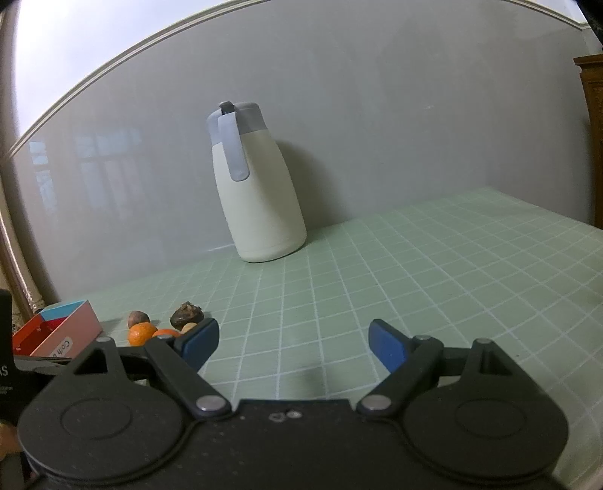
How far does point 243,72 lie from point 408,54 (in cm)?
34.8

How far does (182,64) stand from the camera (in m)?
0.462

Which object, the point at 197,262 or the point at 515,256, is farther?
the point at 197,262

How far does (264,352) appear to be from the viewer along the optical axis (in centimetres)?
24.1

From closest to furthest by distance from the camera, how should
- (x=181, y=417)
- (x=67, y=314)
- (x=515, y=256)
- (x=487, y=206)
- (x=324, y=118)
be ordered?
(x=181, y=417)
(x=515, y=256)
(x=67, y=314)
(x=487, y=206)
(x=324, y=118)

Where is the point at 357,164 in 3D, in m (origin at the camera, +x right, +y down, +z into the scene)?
(0.124, -0.184, 0.527)

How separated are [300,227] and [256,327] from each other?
0.231m

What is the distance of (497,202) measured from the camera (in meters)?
0.426

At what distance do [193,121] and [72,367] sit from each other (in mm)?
562

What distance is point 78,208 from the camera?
0.571 metres

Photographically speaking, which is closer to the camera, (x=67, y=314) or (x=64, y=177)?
(x=67, y=314)

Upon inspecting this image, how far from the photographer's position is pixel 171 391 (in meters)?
0.064

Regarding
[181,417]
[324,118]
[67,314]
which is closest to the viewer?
[181,417]

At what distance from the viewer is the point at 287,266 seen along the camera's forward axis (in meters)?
0.419

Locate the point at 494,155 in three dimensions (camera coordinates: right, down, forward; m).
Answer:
(0.462, -0.236, 0.500)

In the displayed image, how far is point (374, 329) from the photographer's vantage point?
122 mm

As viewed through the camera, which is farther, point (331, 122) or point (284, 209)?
point (331, 122)

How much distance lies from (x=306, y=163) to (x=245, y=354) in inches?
15.81

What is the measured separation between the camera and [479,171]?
1.689 feet

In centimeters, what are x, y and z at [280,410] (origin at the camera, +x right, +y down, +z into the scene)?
(-0.3, 3.4, 5.5)

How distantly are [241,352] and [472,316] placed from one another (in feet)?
0.687

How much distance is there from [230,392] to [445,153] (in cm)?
58.5

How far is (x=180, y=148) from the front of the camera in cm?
52.4
